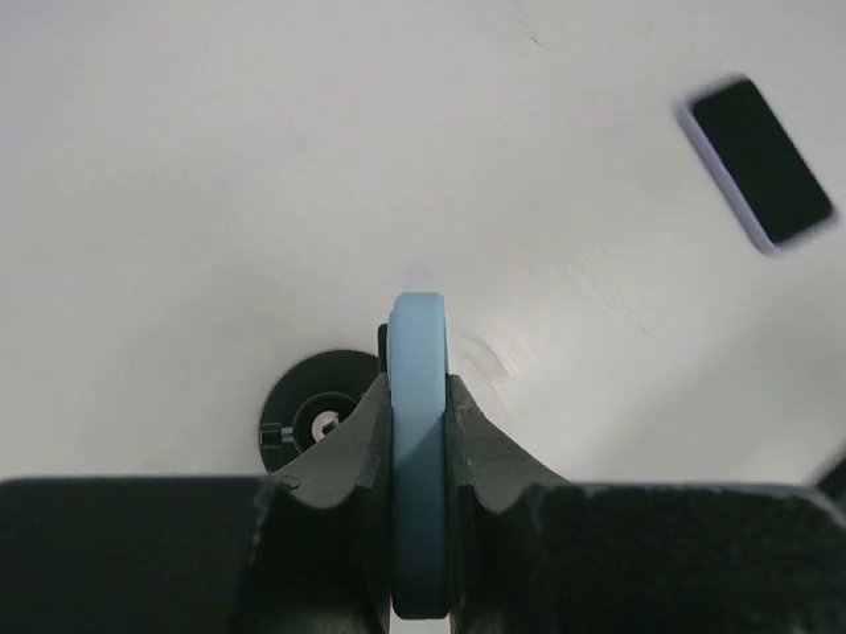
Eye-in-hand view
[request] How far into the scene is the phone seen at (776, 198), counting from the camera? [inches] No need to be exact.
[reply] 16 inches
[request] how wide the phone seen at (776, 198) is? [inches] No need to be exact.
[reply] 3 inches
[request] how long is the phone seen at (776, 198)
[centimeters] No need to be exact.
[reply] 13 centimeters
